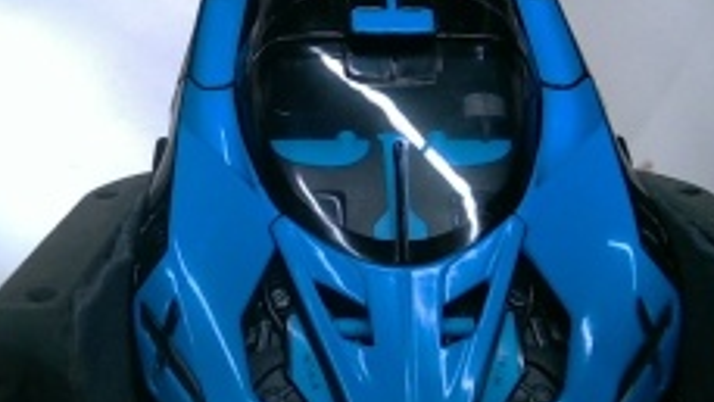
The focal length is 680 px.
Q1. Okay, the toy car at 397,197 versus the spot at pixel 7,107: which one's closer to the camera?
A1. the toy car at 397,197

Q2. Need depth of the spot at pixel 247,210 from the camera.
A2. 74 mm

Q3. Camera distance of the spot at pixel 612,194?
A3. 77 mm

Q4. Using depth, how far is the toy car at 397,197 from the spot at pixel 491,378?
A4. 21 mm

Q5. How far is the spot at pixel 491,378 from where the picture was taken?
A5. 69 mm

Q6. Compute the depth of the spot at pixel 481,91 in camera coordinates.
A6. 78 mm

